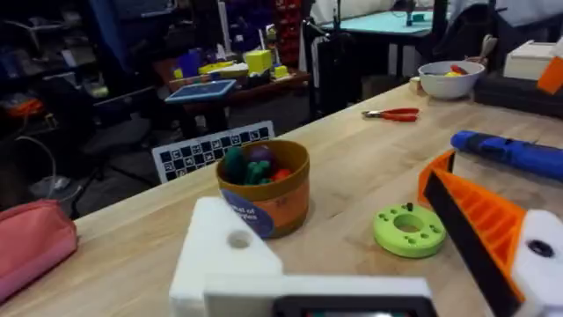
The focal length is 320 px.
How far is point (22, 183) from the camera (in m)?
2.798
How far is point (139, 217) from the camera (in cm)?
56.7
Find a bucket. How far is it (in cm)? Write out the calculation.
Location: (270, 205)
Edges: (220, 189), (309, 189)
Apparent span = 309 − 220 = 89 px
True span ≈ 12.6 cm
Depth = focal length × true span ÷ apparent span = 320 × 12.6 ÷ 89 = 45.3 cm
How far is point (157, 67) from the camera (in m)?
2.647
